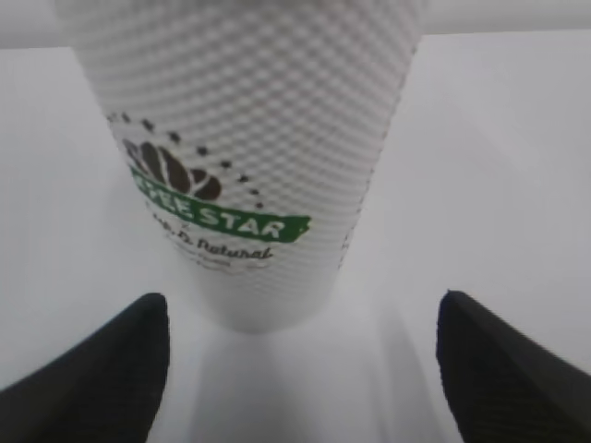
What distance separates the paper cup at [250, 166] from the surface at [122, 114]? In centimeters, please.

2.8

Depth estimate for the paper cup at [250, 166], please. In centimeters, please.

9.0

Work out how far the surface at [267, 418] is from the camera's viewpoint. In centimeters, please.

13.3

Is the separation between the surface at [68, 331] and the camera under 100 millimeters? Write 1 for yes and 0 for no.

0

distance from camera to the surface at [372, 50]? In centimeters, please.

7.7

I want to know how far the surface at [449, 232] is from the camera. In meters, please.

0.187

